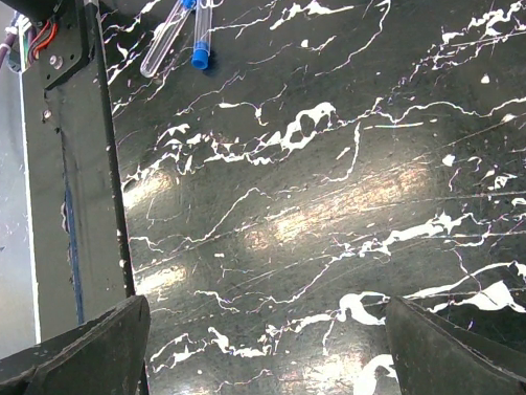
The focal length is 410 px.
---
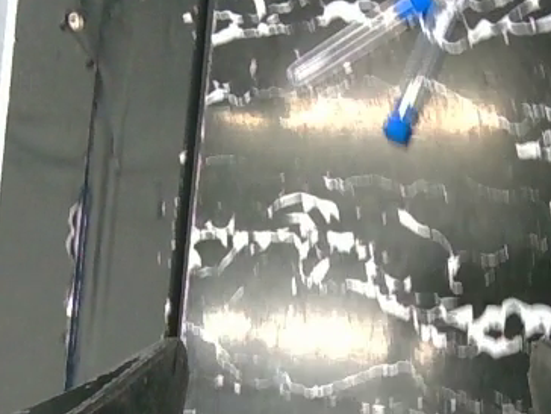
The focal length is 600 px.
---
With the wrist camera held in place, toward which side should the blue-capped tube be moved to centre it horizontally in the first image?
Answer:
right
